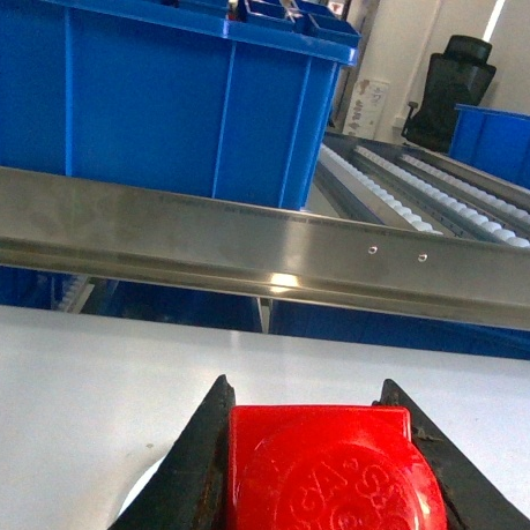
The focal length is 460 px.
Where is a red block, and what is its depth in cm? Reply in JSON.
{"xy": [330, 486], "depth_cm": 6.3}
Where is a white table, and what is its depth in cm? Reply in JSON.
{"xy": [25, 404], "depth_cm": 42.3}
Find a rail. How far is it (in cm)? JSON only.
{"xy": [233, 247], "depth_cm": 46.0}
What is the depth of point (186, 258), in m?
0.462
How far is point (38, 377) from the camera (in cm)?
45.1
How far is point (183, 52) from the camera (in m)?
0.381
